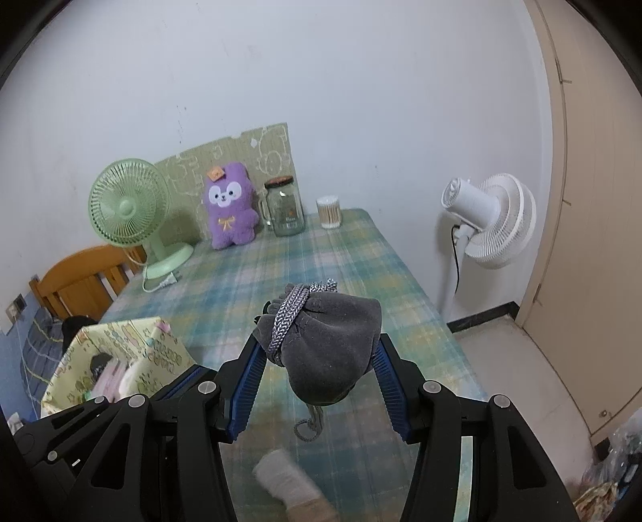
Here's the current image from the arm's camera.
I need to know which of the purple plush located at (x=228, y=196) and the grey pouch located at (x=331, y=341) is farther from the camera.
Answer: I think the purple plush.
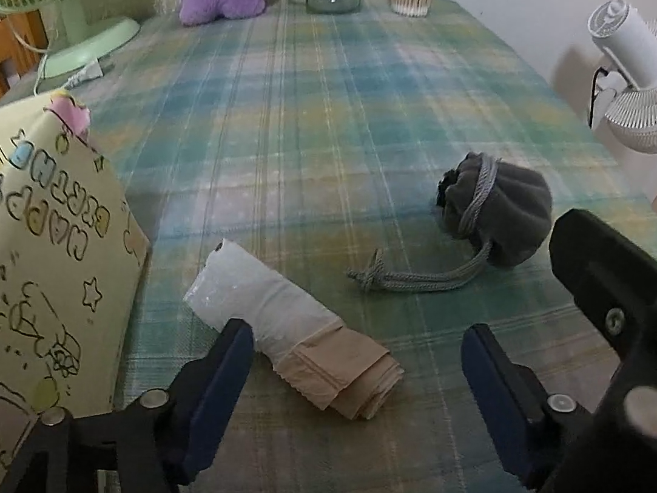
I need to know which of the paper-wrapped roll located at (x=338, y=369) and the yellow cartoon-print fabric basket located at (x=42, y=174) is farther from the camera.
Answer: I think the paper-wrapped roll.
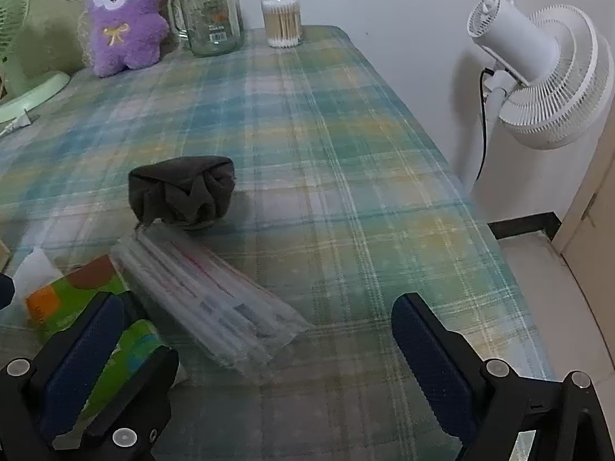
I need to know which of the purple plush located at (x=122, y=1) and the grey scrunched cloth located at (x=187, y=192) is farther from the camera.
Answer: I think the purple plush.
